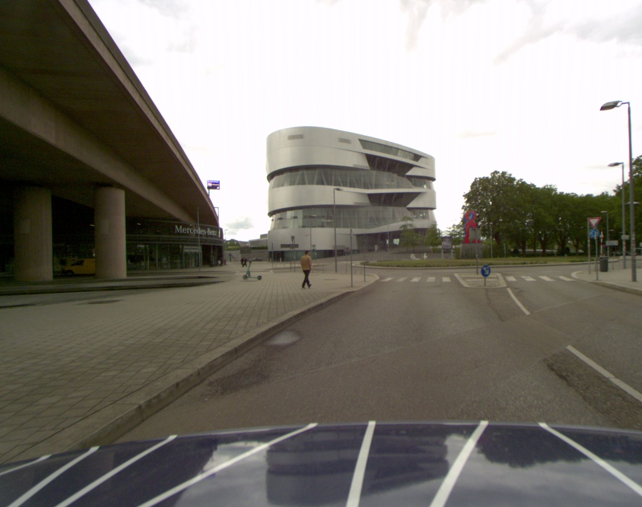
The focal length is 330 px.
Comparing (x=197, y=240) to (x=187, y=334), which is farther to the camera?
(x=197, y=240)

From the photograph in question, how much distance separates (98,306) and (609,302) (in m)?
15.3

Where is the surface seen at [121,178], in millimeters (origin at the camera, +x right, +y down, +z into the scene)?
(-15702, -6071, 30096)

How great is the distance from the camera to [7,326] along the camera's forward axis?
8.59 m

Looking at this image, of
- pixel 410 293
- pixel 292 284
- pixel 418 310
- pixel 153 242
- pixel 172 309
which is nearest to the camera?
pixel 418 310

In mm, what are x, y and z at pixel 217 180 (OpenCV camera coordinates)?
(-17513, -12872, 63025)

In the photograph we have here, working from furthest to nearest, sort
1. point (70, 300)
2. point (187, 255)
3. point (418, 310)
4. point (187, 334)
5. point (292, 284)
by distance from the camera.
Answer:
point (187, 255) → point (292, 284) → point (70, 300) → point (418, 310) → point (187, 334)

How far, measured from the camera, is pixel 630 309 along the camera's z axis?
23.8 feet

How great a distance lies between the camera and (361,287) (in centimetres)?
1794

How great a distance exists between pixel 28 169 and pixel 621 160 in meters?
42.4

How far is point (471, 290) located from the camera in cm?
1243

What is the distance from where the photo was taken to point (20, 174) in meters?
26.5

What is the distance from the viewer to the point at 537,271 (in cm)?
2210

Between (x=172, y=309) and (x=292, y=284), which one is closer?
(x=172, y=309)

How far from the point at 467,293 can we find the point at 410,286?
3729 mm

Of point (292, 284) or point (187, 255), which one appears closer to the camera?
point (292, 284)

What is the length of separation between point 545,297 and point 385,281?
31.5 feet

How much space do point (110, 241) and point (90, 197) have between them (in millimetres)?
9052

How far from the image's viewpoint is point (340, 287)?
17.6 metres

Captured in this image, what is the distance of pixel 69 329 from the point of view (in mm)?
7936

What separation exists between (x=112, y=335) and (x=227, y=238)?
7512 centimetres

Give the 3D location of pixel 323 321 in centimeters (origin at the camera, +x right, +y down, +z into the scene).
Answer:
(17, 178, 874)

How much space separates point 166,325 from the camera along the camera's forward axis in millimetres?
8061
